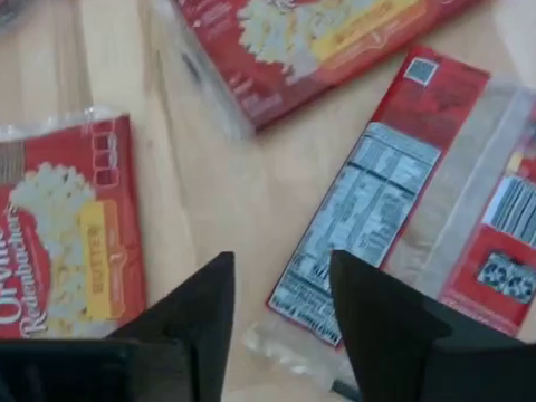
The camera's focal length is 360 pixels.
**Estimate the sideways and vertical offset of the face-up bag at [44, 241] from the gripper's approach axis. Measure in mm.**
It's 120 millimetres to the left and 32 millimetres down in the gripper's frame.

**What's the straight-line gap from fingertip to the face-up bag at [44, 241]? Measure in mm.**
It measures 146 millimetres.

